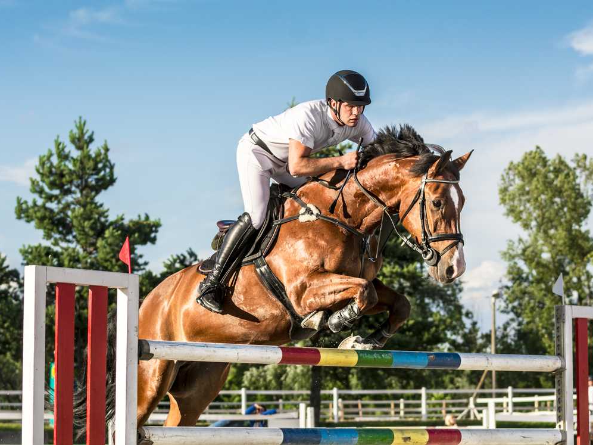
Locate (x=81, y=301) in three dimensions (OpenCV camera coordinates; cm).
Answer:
(-638, 235, 2481)

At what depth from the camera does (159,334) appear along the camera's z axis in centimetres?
534

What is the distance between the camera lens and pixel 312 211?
4827 millimetres

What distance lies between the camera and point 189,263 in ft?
80.9

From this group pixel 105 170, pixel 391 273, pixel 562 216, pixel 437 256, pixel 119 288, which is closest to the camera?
pixel 119 288

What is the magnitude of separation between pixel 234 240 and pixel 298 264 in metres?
0.45

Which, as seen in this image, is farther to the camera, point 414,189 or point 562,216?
point 562,216

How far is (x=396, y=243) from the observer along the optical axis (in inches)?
854

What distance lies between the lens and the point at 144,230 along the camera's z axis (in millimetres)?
26584

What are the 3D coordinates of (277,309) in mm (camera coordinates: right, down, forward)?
(-108, 503, 4811)

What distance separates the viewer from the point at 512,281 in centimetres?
4961

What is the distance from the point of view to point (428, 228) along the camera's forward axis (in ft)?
14.7

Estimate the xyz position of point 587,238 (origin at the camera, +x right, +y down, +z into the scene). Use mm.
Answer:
(15054, 832, 42789)

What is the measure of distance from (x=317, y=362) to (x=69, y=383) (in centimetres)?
109

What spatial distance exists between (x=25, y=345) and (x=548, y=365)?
2410mm

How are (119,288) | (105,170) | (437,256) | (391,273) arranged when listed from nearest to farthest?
(119,288), (437,256), (391,273), (105,170)

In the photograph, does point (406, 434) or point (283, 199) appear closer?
point (406, 434)

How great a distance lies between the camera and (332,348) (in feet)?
11.7

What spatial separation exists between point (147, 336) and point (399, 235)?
1915 millimetres

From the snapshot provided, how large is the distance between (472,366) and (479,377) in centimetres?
4809

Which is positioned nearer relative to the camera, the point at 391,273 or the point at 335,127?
the point at 335,127

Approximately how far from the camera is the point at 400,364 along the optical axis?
3680mm

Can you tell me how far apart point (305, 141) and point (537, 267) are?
4192 centimetres
